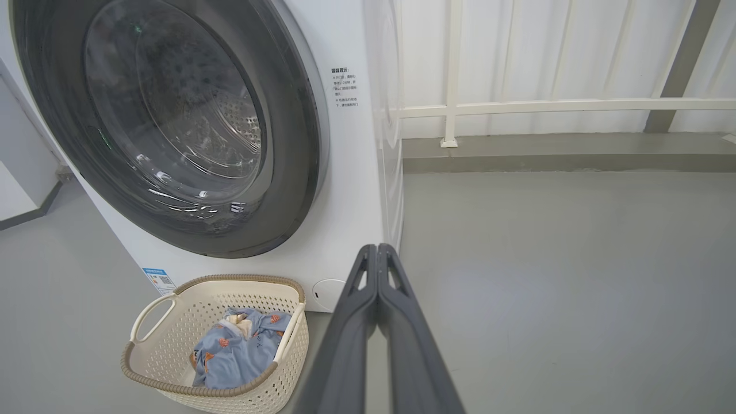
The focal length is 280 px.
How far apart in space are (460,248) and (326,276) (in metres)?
0.394

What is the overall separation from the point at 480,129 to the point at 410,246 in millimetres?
746

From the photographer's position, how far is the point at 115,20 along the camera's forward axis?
36.5 cm

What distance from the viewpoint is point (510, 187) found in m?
0.998

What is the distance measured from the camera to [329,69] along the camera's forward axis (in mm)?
345

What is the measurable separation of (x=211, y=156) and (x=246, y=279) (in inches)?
9.82

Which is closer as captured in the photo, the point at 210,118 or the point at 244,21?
the point at 244,21

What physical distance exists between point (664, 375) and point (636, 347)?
0.182 ft

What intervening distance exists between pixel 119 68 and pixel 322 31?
336 millimetres

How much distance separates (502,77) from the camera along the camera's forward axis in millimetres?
1082

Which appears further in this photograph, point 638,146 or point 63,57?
point 638,146

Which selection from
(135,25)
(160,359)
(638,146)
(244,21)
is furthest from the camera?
(638,146)

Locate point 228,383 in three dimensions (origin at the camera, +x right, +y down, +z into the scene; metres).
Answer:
(-0.225, 0.287, 0.458)

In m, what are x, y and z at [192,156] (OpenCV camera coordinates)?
(-0.309, -0.090, 0.501)

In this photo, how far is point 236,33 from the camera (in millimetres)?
311

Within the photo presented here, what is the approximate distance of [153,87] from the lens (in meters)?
0.445

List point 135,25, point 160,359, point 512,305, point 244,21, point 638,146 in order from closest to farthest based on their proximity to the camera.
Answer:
1. point 244,21
2. point 135,25
3. point 160,359
4. point 512,305
5. point 638,146

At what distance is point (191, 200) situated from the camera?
1.605ft

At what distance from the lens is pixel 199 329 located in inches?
22.88

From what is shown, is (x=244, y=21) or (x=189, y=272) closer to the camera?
(x=244, y=21)

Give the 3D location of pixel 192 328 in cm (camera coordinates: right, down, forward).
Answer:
(-35.2, 24.4, 57.2)

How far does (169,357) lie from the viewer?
1.706 feet

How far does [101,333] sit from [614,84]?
1.727 metres
